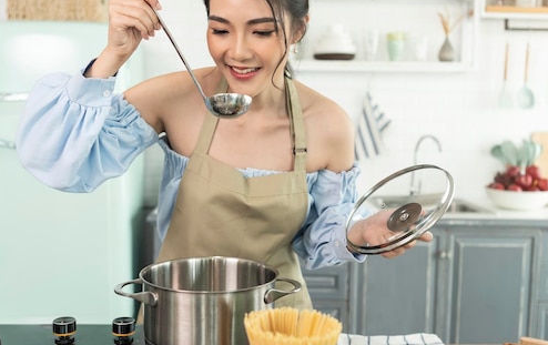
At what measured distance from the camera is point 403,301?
3.65 meters

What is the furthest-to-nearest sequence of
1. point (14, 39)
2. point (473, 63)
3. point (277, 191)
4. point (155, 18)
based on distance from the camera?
point (473, 63) > point (14, 39) > point (277, 191) > point (155, 18)

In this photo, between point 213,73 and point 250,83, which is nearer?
point 250,83

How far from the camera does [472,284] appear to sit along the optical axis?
144 inches

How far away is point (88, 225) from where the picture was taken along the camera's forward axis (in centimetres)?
351

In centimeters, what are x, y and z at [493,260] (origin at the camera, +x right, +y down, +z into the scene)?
(120, 48, 363)

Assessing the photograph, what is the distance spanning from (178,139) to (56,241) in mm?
1857

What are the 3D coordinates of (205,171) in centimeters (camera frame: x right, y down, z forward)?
(-19, 0, 187)

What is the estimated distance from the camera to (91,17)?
365cm

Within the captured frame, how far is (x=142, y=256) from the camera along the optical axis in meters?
3.91

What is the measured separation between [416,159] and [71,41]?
2269 millimetres

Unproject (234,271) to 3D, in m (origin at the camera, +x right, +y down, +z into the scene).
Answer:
(-0.09, 0.23, 1.52)

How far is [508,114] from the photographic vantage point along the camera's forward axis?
434 centimetres

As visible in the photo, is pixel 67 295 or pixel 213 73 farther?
pixel 67 295

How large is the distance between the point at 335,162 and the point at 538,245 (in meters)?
2.13

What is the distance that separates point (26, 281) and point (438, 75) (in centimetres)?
277

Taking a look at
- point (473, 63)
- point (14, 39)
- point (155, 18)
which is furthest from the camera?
point (473, 63)

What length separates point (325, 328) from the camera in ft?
3.52

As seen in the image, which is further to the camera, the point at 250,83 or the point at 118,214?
the point at 118,214

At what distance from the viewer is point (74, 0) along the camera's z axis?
3.62 metres

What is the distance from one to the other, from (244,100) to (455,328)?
2.47 m

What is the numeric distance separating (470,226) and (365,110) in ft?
3.47

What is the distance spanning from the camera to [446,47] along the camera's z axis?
4073 mm
